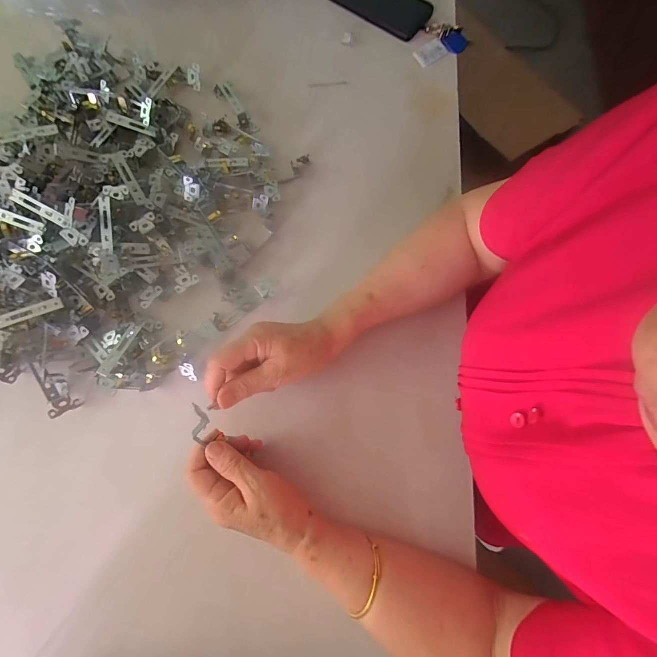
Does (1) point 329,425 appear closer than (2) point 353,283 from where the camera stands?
Yes

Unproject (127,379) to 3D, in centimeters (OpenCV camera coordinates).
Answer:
(-24.2, 6.2, 39.8)

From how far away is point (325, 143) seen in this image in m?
0.548

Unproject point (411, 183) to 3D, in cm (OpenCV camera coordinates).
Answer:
(12.3, -21.6, 49.3)

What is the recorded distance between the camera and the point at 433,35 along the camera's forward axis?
51.5 centimetres

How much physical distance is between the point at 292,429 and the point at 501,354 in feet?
0.775

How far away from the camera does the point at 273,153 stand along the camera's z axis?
45.9 centimetres

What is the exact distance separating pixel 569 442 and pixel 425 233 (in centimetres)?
24.3

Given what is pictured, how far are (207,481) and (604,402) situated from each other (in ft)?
1.073

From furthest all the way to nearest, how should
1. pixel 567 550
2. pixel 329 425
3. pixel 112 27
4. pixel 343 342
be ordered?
1. pixel 112 27
2. pixel 329 425
3. pixel 343 342
4. pixel 567 550

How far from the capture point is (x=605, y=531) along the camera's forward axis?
20.5cm

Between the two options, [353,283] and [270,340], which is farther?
[353,283]

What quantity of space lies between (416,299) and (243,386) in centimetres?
21.4

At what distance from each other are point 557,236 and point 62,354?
540 mm

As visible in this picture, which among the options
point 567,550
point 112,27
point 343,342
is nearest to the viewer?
point 567,550

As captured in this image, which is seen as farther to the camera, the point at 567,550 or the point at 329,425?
the point at 329,425

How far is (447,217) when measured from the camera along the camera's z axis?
0.369 m

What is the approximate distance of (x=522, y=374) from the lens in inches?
10.15

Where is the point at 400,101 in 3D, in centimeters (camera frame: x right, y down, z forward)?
(11.0, -34.9, 50.8)

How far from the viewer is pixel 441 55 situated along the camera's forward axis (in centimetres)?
52.1

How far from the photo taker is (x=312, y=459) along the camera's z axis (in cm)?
38.0

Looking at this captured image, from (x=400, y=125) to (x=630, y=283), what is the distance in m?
0.441

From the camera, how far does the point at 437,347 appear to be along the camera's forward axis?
0.426m
